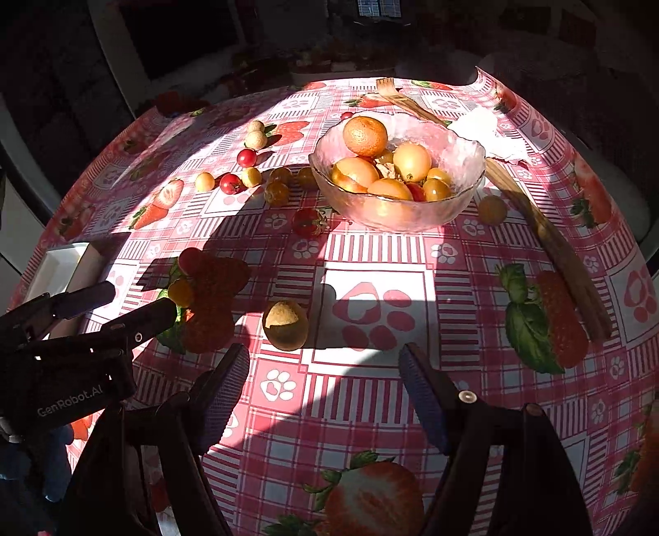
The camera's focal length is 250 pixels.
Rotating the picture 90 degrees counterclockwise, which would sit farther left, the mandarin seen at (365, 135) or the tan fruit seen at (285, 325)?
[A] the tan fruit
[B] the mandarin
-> [B] the mandarin
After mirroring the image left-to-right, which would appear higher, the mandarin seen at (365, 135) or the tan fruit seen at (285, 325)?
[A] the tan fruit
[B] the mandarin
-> [B] the mandarin
